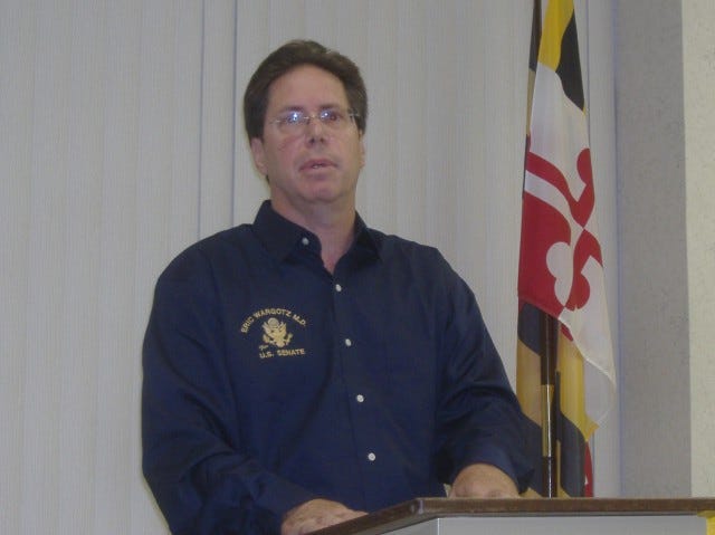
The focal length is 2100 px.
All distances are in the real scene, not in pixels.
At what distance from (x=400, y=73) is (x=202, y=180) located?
80 centimetres

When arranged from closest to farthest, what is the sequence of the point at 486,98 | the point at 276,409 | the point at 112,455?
the point at 276,409 → the point at 112,455 → the point at 486,98

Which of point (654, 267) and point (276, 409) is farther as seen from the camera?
point (654, 267)

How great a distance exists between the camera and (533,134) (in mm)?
5573

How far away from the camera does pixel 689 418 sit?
5.64m

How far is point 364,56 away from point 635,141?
0.86 metres

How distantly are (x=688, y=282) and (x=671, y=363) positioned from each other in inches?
9.2

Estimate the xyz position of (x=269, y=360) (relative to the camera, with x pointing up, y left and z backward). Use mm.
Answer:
(-179, 170, -4063)

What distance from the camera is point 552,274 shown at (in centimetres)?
544

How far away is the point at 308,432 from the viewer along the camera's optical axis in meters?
4.00

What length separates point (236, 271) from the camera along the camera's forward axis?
423 centimetres

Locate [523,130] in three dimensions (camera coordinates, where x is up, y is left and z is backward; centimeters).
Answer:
(41, -50, -627)

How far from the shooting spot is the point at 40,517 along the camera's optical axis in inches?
200

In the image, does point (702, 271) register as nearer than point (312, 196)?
No

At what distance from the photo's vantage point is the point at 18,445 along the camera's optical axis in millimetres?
5077

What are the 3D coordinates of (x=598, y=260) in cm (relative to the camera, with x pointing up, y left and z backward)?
(2, -63, -553)

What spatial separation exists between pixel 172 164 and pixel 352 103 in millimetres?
1053

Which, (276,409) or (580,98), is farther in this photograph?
(580,98)

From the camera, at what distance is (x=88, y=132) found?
212 inches

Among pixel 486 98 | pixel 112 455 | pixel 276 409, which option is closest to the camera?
pixel 276 409

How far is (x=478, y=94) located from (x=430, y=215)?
1.42 ft

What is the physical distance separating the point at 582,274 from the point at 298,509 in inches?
91.3

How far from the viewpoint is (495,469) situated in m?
3.82
